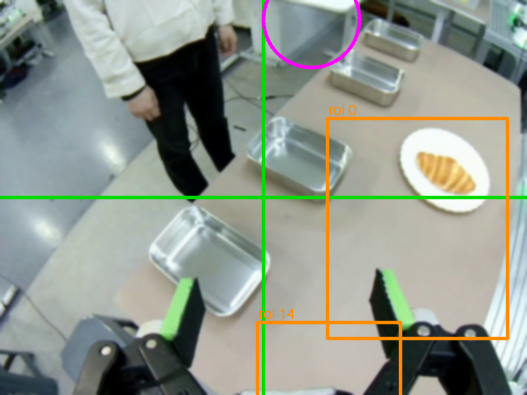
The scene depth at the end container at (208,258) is 53 cm.
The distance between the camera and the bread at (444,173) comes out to 55 cm.
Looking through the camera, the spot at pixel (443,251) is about 50 cm away.
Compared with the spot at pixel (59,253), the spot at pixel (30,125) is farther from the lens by 67 cm.
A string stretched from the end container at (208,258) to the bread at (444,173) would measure 50 cm.
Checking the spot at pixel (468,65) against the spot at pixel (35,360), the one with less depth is the spot at pixel (468,65).
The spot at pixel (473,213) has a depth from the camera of 53 cm.
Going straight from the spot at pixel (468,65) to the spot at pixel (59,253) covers 224 cm.
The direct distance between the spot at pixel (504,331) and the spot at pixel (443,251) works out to 33 cm.
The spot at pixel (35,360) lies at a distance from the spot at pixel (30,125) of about 212 cm.
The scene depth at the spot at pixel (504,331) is 52 cm.
